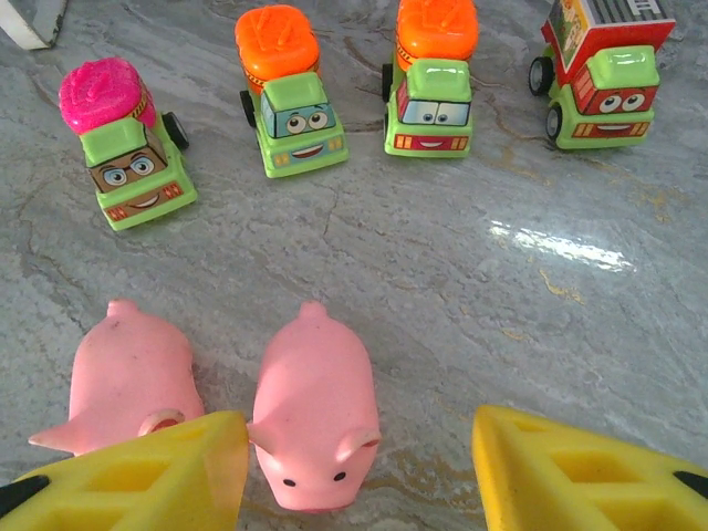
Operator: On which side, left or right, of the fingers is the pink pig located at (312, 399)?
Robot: left
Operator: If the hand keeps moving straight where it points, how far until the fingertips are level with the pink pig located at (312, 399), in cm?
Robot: 0.7 cm
